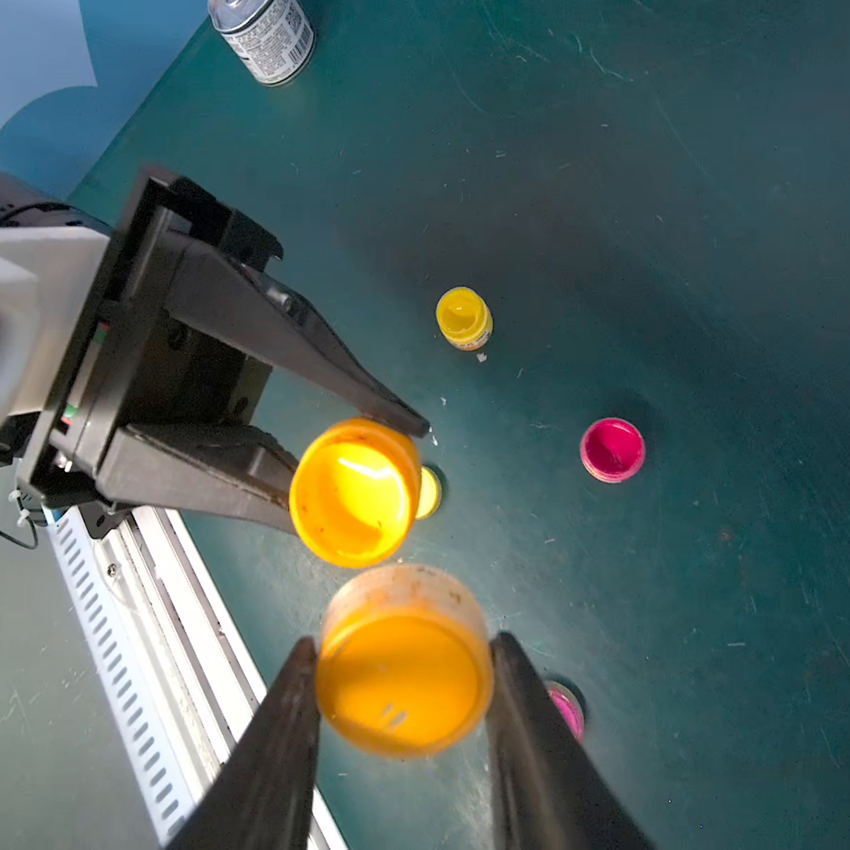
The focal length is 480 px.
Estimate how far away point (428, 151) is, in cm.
38.3
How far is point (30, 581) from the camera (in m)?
0.455
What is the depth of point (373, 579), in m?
0.092
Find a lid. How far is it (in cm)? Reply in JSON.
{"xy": [405, 668], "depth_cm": 8.6}
